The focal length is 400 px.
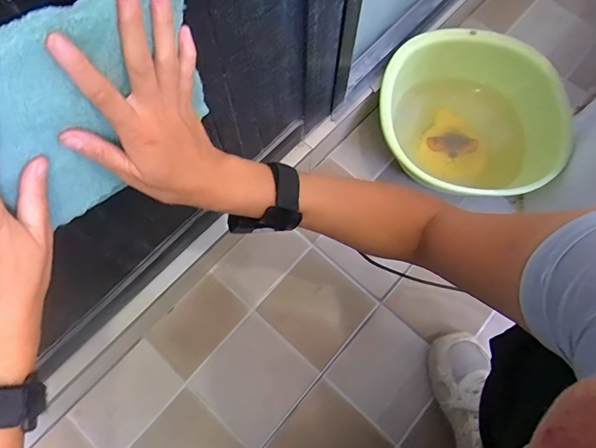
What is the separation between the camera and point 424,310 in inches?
25.40

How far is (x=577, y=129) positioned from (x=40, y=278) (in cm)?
77.3

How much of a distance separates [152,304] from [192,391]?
0.471ft

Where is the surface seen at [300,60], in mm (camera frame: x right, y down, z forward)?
(3, -191, 471)

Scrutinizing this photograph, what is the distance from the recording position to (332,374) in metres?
0.621

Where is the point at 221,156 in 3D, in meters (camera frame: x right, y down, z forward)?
(-0.068, -0.060, 0.357)

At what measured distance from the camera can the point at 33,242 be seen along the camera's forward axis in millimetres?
274

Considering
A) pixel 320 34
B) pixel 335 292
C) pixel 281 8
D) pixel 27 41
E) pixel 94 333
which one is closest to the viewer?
pixel 27 41

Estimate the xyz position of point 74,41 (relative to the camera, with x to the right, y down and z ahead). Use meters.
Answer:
(-0.134, -0.109, 0.241)

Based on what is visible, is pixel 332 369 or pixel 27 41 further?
pixel 332 369

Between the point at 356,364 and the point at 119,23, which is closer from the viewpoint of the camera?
the point at 119,23

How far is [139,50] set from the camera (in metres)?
0.270

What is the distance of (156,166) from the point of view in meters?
0.316

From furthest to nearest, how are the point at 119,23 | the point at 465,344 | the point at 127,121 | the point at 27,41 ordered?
the point at 465,344, the point at 127,121, the point at 119,23, the point at 27,41

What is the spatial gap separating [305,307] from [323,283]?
5.0 cm

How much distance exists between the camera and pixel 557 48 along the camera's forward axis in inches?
37.94

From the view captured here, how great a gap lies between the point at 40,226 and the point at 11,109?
80 mm

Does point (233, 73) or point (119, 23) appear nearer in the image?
point (119, 23)

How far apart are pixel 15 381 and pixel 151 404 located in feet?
1.303

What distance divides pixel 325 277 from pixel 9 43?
53.0cm

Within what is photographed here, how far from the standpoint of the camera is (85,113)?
0.280m

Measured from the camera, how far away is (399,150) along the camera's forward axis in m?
0.612

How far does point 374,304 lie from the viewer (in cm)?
66.2
